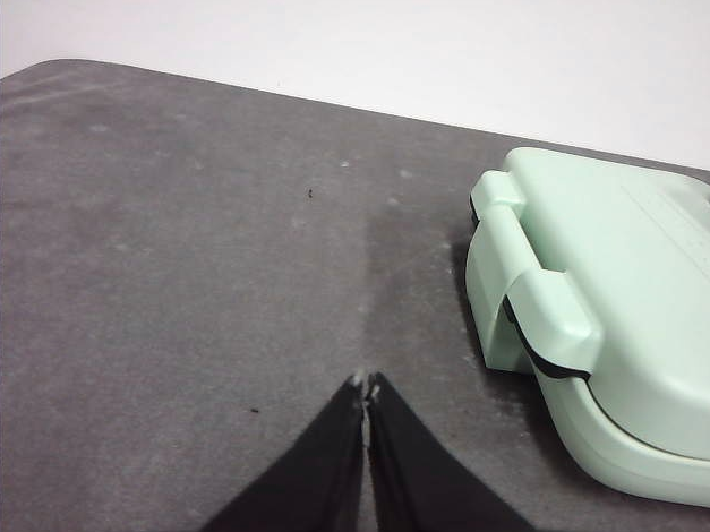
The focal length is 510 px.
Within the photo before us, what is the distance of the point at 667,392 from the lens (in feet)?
0.622

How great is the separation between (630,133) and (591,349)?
0.607 metres

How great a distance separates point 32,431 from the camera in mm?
225

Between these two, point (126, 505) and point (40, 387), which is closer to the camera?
point (126, 505)

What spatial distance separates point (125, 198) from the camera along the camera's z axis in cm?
39.7

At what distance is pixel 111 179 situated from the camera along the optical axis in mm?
417

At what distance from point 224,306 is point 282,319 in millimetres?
36

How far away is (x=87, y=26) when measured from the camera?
0.644 meters

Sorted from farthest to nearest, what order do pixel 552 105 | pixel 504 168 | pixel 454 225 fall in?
1. pixel 552 105
2. pixel 454 225
3. pixel 504 168

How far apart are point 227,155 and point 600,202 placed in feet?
1.084

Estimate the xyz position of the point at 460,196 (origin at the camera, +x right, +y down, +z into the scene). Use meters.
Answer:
(0.104, -0.069, 0.506)

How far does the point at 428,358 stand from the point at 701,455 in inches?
5.58

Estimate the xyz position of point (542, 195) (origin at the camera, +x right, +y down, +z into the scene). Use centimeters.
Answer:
(11.6, -4.4, 31.7)

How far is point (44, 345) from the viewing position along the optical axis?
266mm

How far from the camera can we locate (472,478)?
0.077 metres

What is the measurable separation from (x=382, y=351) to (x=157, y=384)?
0.402 feet

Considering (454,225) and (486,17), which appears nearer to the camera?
(454,225)

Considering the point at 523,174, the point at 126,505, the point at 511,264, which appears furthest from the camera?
the point at 523,174

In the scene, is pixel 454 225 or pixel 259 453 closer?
pixel 259 453

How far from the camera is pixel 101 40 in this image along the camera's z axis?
2.139 ft

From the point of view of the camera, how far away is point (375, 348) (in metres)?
0.304

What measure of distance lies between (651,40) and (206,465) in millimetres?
710

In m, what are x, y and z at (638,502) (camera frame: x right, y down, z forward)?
(0.136, 0.113, 0.244)
